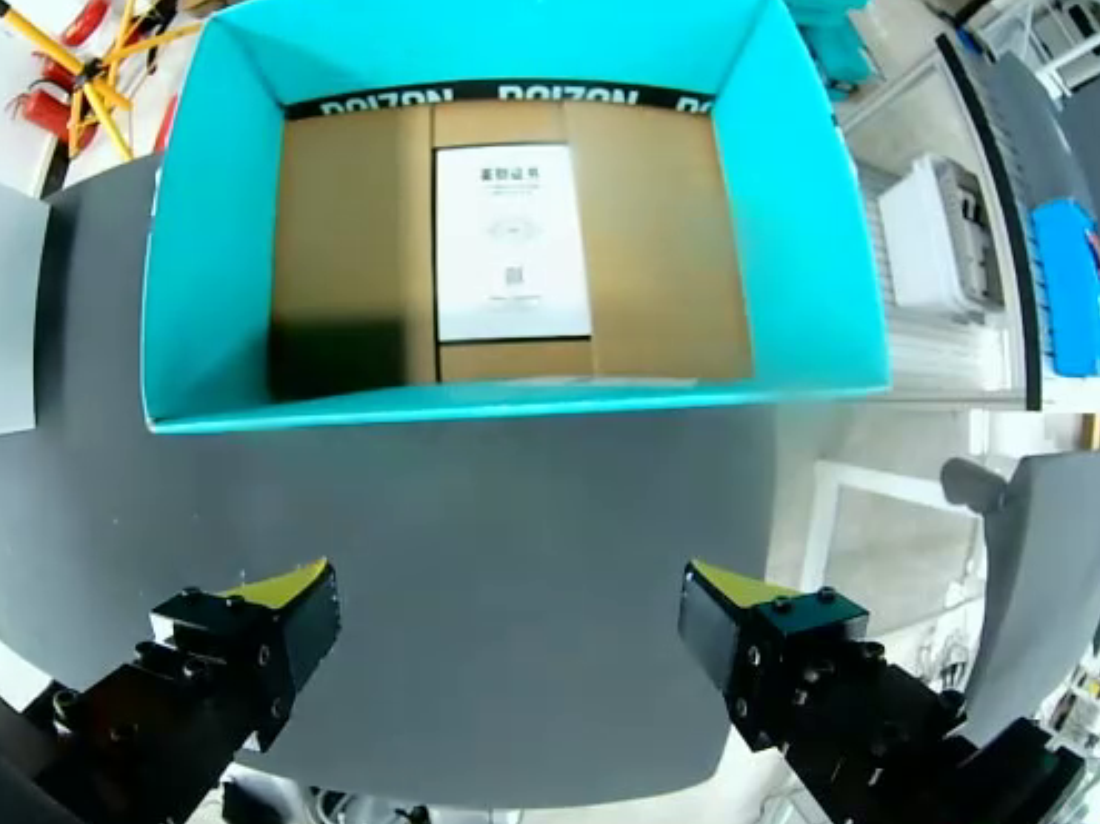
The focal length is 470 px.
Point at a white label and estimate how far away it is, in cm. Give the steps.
Pixel: (507, 247)
Endpoints: (436, 245), (580, 239)
Apparent size = √((580 - 436)² + (245 - 239)²) = 144 px
Physical size ≈ 11.2 cm
Distance = focal length × physical size / apparent size = 470 × 11.2 / 144 = 36.6 cm
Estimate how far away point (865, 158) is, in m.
1.067
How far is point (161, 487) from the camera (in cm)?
34.5
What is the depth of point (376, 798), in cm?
35.1
